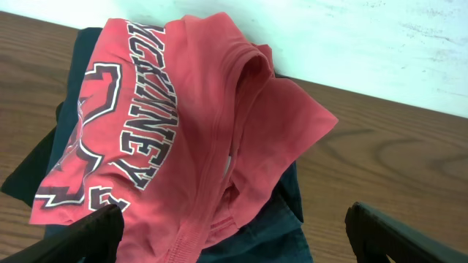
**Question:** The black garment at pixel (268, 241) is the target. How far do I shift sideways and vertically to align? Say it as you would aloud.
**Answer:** Right by three centimetres / down by eleven centimetres.

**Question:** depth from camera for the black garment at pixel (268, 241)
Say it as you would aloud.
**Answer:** Twenty-one centimetres.

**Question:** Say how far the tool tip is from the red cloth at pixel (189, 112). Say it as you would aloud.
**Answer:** Fifteen centimetres.

